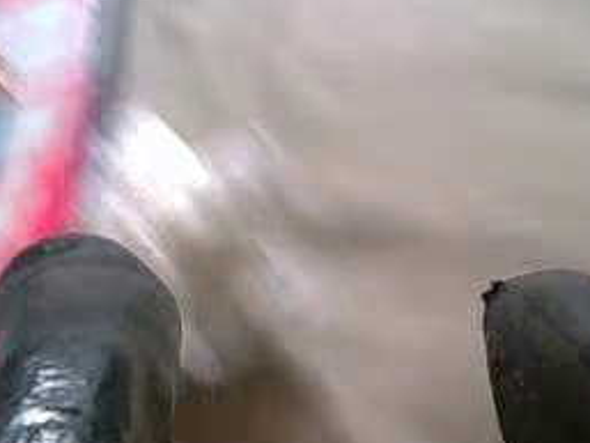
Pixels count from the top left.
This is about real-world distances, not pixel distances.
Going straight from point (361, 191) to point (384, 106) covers 33 millimetres.
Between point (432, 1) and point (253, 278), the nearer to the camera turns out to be point (253, 278).
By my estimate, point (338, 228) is 232 millimetres from the camera.
